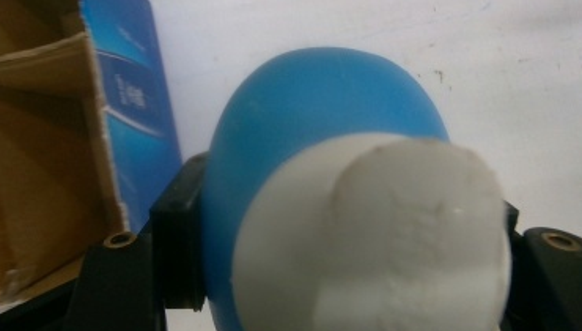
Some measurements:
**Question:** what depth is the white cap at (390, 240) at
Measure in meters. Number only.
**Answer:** 0.056

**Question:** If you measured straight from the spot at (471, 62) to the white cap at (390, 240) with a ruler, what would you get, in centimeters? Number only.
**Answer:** 39.7

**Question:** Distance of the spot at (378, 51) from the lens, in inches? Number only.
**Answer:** 14.9

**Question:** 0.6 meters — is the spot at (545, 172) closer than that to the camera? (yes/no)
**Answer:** yes

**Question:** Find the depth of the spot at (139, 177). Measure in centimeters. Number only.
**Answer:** 24.5

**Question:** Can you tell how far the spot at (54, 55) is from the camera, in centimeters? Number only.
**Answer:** 21.4

